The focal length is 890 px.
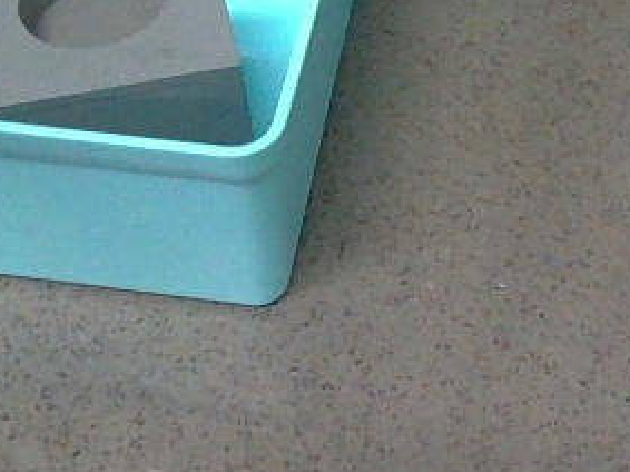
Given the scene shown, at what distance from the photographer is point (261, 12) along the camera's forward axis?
440 mm

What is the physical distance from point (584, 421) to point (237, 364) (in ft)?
0.42

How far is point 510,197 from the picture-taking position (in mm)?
370

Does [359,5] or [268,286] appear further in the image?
[359,5]

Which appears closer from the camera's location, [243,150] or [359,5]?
[243,150]

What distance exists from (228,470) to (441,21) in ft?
0.80

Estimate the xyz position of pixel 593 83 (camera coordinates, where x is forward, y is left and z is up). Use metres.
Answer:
(0.406, -0.128, 0.070)

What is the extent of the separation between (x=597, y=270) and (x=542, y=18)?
147 mm

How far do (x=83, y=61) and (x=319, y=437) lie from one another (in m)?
0.15

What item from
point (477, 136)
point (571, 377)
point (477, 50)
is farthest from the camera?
point (477, 50)

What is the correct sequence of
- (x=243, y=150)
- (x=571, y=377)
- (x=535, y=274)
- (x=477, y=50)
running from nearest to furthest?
(x=243, y=150) → (x=571, y=377) → (x=535, y=274) → (x=477, y=50)

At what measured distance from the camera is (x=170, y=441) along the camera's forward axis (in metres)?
0.31

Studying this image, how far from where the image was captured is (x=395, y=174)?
14.95 inches

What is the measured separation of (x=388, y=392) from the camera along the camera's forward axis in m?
0.32

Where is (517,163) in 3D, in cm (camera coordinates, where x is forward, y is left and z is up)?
(38.0, -8.7, 3.1)

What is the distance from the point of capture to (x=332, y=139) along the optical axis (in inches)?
15.46

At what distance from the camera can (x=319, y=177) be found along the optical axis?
38.0 cm

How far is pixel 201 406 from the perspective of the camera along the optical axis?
320 millimetres

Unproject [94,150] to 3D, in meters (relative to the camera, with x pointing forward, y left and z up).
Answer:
(0.267, 0.063, 0.024)

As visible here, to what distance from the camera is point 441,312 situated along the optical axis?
13.30 inches

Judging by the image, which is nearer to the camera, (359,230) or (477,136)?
(359,230)

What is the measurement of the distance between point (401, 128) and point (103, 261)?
0.473 ft

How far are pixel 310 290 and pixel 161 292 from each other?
57 millimetres
